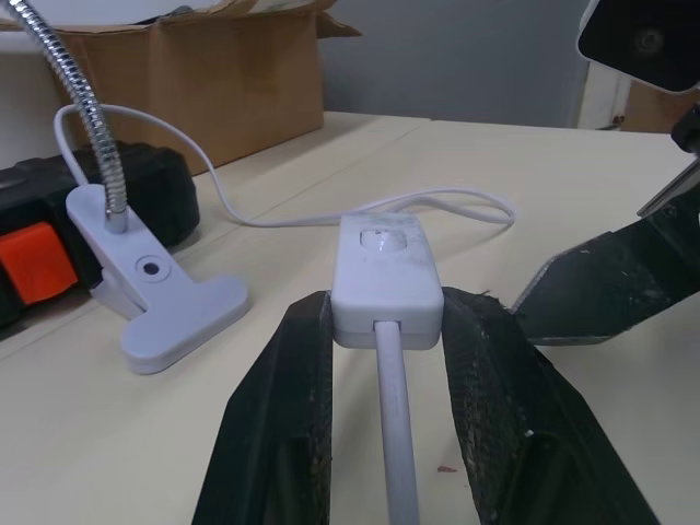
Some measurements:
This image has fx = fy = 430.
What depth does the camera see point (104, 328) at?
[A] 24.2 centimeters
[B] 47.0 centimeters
[A]
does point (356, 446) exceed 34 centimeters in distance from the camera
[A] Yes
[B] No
[B]
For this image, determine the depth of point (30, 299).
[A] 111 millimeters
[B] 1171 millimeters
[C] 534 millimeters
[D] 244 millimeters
[D]
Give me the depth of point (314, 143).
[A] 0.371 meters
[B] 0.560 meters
[B]
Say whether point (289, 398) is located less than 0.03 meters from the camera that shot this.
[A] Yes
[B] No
[B]
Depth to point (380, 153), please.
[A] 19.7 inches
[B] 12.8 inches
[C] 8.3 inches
[A]
